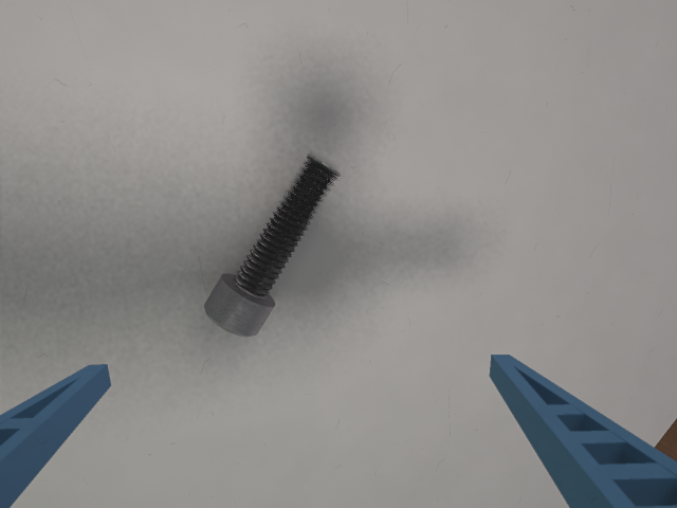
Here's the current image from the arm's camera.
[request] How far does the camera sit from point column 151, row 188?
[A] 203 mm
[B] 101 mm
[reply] [A] 203 mm
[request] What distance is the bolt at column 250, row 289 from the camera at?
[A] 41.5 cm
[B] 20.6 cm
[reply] [B] 20.6 cm
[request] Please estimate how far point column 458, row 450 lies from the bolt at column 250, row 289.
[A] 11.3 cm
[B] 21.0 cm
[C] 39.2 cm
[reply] [B] 21.0 cm
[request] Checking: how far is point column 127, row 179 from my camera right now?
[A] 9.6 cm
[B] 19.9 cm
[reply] [B] 19.9 cm
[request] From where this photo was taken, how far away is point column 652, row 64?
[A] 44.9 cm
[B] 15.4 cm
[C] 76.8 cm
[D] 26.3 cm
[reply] [D] 26.3 cm
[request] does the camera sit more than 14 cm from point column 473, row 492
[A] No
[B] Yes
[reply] [B] Yes
